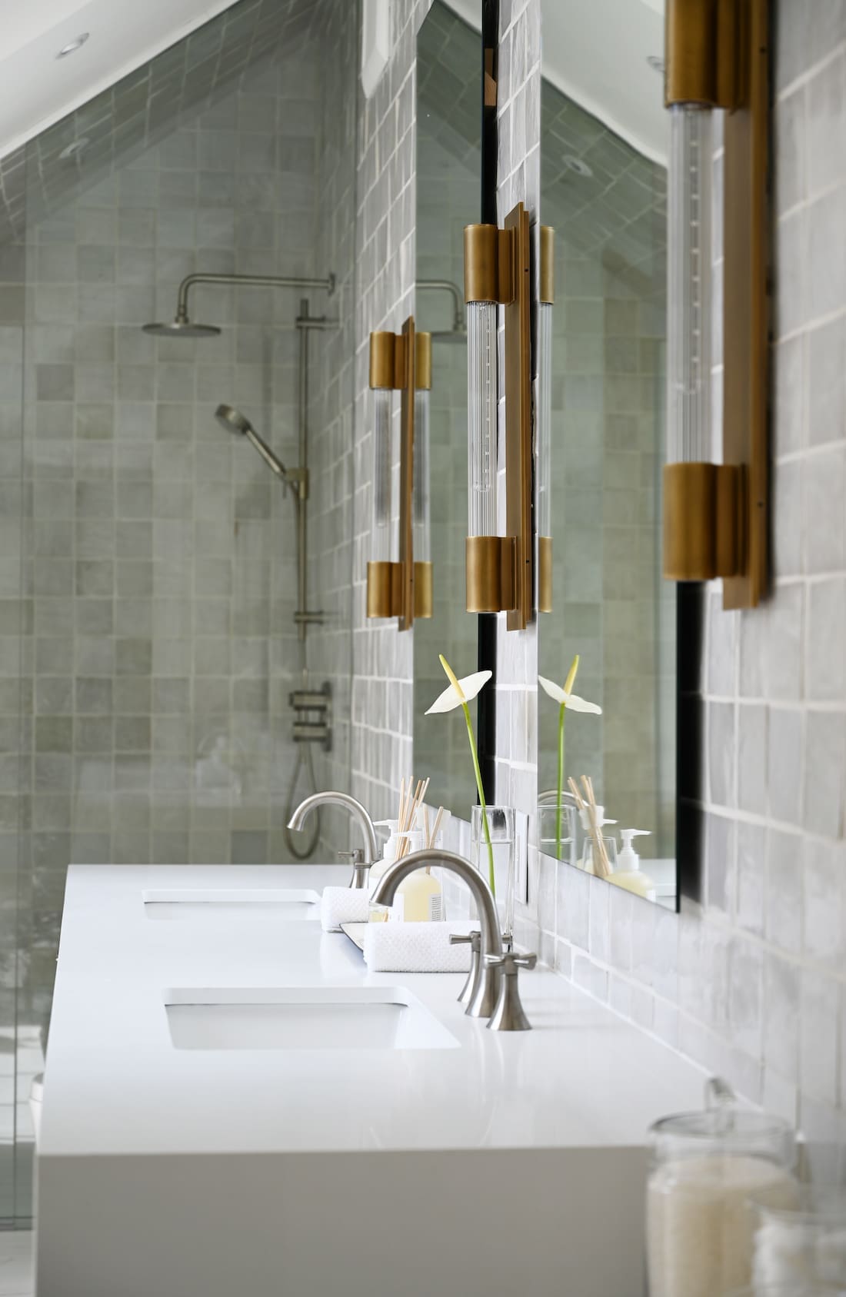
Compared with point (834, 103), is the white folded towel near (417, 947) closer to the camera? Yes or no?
No.
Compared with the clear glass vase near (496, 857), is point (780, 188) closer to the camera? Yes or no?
Yes.
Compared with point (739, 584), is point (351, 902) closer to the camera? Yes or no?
No.
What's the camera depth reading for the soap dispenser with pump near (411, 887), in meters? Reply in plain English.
In camera coordinates, the soap dispenser with pump near (411, 887) has a depth of 3.34 meters.
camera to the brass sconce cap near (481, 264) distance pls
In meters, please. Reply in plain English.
From the viewpoint of this photo, the brass sconce cap near (481, 264) is 3.30 meters away.
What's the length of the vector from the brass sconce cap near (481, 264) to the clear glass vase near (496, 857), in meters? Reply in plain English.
Between the brass sconce cap near (481, 264) and the clear glass vase near (496, 857), the distance is 0.85 meters.
